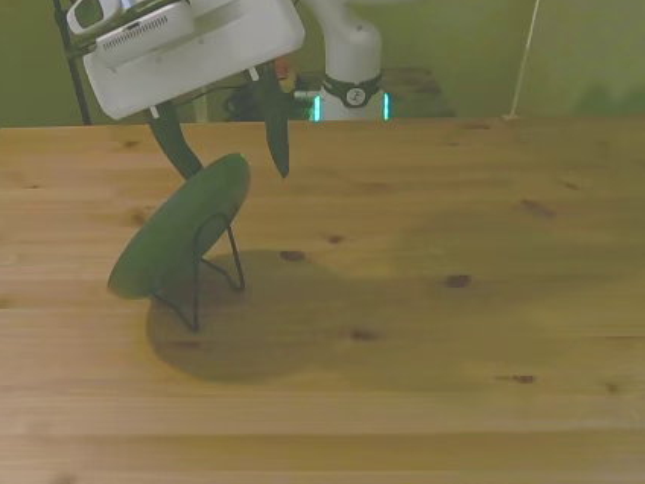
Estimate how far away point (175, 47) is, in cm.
49.8
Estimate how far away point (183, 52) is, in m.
0.497
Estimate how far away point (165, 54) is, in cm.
50.3
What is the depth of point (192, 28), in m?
0.490
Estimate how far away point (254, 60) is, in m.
0.480
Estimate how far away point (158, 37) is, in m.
0.503
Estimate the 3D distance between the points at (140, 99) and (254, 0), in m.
0.141
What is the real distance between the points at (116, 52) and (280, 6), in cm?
15.9
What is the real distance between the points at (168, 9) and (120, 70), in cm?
8.0
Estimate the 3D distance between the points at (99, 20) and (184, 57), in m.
0.078
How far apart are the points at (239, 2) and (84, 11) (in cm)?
13.7
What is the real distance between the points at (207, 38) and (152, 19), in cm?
4.7
